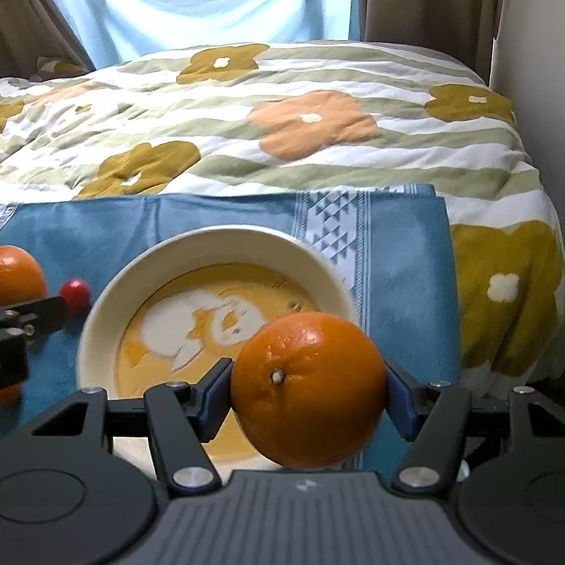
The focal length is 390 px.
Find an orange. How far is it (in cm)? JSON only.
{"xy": [309, 377], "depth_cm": 11.2}
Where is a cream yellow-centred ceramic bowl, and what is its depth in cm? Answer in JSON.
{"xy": [186, 305], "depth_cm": 29.8}
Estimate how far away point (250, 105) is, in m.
0.86
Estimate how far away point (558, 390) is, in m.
0.62
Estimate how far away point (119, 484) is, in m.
0.05
